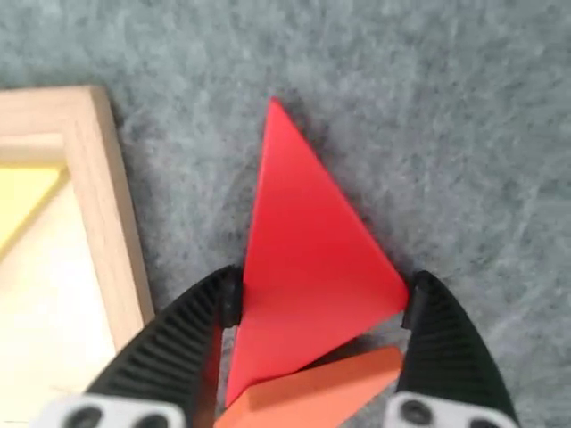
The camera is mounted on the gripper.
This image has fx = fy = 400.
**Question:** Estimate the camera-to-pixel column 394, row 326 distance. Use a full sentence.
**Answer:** The distance between the lens and pixel column 394, row 326 is 12.5 cm.

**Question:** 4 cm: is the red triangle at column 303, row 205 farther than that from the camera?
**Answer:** Yes

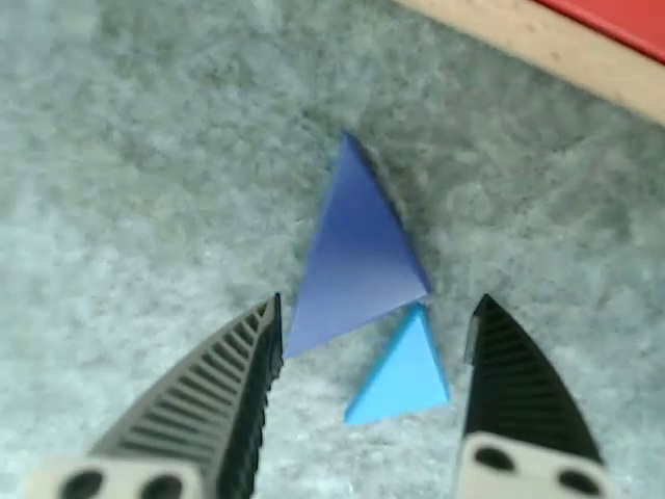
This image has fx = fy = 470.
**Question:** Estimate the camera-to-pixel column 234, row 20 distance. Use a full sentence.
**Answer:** The distance between the lens and pixel column 234, row 20 is 11.3 cm.

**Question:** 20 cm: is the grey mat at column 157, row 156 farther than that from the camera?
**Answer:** No

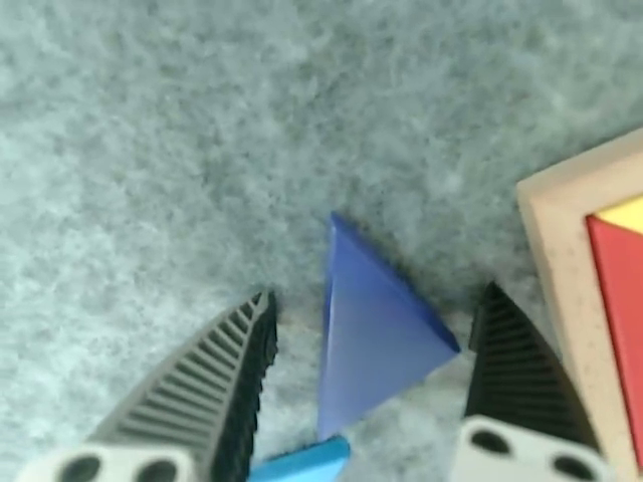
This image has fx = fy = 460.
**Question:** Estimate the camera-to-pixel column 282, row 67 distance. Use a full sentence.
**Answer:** The distance between the lens and pixel column 282, row 67 is 8.9 cm.

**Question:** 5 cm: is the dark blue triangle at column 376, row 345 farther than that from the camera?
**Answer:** Yes

